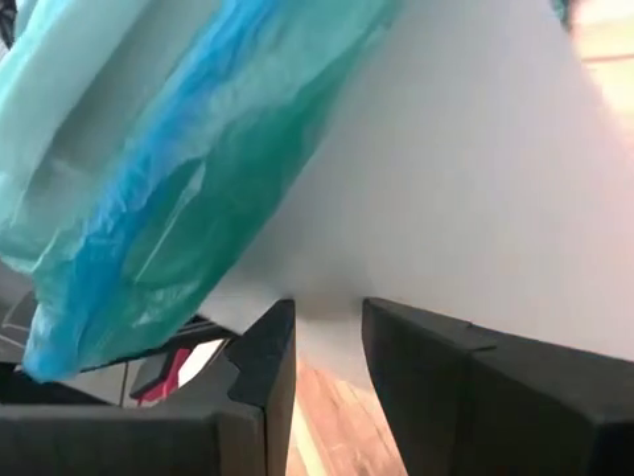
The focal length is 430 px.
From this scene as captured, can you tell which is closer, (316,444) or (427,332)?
(427,332)

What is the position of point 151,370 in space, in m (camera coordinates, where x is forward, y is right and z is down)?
(2.210, -0.884, 0.707)

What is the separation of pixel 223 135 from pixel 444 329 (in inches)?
2.17

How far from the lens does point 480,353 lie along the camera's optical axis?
65 mm

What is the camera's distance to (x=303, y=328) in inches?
5.12

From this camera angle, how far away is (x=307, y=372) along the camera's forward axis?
0.46 m

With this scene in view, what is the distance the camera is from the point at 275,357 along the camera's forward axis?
72 millimetres

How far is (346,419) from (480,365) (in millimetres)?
350

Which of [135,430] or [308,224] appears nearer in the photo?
[135,430]

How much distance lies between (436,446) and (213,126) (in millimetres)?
68

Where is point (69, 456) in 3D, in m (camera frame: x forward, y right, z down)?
(0.035, -0.021, 0.019)

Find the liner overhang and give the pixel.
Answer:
(167,172)

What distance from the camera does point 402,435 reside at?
0.271ft

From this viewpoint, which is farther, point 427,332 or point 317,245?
point 317,245

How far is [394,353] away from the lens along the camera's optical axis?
8.7 cm

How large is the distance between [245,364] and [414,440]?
34 mm

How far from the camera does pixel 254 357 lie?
72mm

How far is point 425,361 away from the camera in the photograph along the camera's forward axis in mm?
77
